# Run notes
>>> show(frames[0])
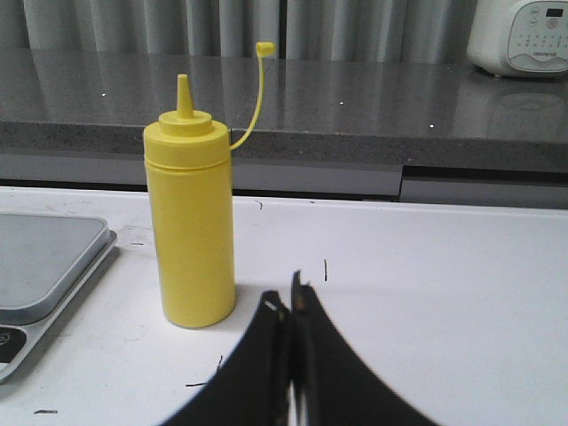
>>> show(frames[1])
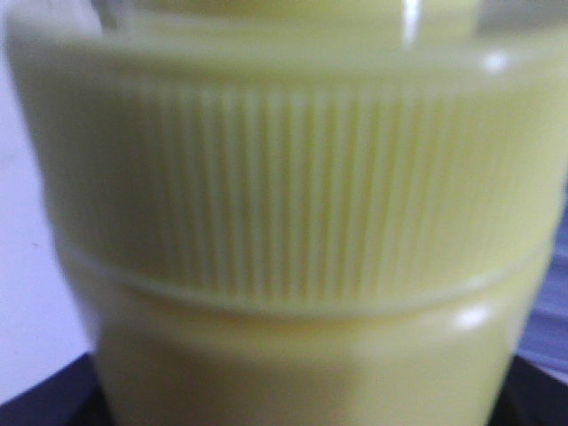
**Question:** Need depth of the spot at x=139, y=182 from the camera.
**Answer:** 0.06 meters.

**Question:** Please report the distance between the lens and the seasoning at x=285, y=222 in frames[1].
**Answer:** 0.06 meters.

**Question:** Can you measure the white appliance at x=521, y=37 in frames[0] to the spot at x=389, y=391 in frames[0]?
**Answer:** 0.96 meters.

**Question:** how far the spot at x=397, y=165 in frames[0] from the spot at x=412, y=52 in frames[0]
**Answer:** 0.68 meters.

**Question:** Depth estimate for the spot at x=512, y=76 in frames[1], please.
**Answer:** 0.08 meters.

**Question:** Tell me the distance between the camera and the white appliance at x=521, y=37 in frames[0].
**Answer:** 0.84 meters.

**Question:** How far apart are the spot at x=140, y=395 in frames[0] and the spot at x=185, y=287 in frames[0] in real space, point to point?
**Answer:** 0.08 meters.

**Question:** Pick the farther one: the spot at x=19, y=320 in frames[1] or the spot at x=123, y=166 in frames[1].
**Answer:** The spot at x=19, y=320 in frames[1].

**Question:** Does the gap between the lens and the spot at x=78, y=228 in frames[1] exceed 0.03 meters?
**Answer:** Yep.

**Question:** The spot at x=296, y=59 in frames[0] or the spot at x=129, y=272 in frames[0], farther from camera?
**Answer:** The spot at x=296, y=59 in frames[0].

